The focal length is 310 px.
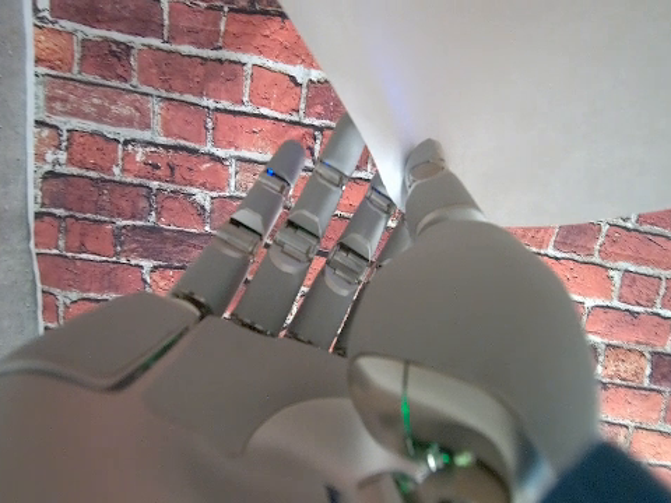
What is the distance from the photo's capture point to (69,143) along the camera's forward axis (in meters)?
0.553

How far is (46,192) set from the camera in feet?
1.838

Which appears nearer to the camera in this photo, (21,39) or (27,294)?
(21,39)

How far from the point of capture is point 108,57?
21.13 inches

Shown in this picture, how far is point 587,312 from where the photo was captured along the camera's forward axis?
22.38 inches

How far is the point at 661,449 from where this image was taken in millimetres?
583

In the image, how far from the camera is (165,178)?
0.561 meters

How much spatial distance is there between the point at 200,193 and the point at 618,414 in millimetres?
871

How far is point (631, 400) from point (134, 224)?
3.196ft

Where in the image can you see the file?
(561, 97)

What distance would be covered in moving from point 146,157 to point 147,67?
0.438 feet

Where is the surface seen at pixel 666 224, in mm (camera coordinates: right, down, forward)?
(603, -45, 559)

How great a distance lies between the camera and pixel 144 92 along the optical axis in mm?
541

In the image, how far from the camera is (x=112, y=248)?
0.574m

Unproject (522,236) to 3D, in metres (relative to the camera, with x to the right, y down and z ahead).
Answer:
(0.331, -0.023, 0.547)

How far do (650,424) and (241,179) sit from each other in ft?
2.911
